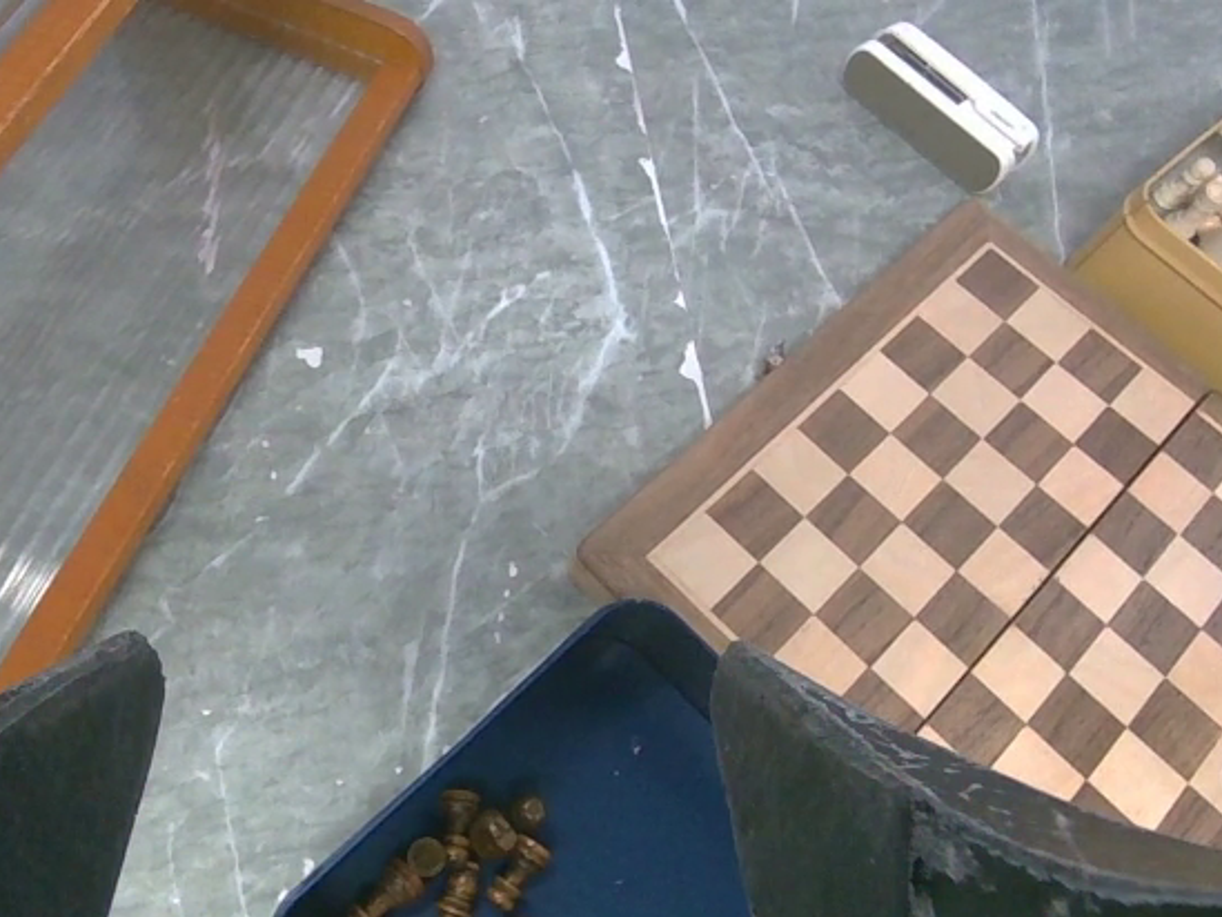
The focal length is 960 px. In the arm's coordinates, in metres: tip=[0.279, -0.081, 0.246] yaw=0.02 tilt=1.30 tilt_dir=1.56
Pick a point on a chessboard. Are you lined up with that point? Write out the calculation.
Chessboard: at (1125, 695)
Spot straight below the gripper: (398, 819)
Gap right in the picture: about 0.291 m
Gap up in the picture: about 0.056 m
Picture right, in the arm's axes = (cos(yaw), sin(yaw)) = (cos(0.02), sin(0.02)) = (1.000, 0.020)
Picture up, in the arm's axes = (-sin(yaw), cos(yaw)) = (-0.020, 1.000)
Move = gap right * picture right + gap up * picture up = 0.291 * (1.000, 0.020) + 0.056 * (-0.020, 1.000) = (0.290, 0.062) m
Goal = tip + move = (0.279, -0.081) + (0.290, 0.062) = (0.569, -0.019) m
Length of the move = sqrt(0.290^2 + 0.062^2) = 0.297 m
Lined up (within 0.02 m)? 0.297 >= 0.02, so no
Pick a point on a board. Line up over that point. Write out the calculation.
Board: at (871, 513)
Spot straight below the gripper: (398, 819)
Gap right in the picture: about 0.195 m
Gap up in the picture: about 0.131 m
Picture right, in the arm's axes = (cos(yaw), sin(yaw)) = (cos(0.02), sin(0.02)) = (1.000, 0.020)
Picture up, in the arm's axes = (-sin(yaw), cos(yaw)) = (-0.020, 1.000)
Move = gap right * picture right + gap up * picture up = 0.195 * (1.000, 0.020) + 0.131 * (-0.020, 1.000) = (0.192, 0.135) m
Goal = tip + move = (0.279, -0.081) + (0.192, 0.135) = (0.471, 0.054) m
Length of the move = sqrt(0.192^2 + 0.135^2) = 0.235 m
Lined up to begin with (within 0.02 m)? 0.235 >= 0.02, so no
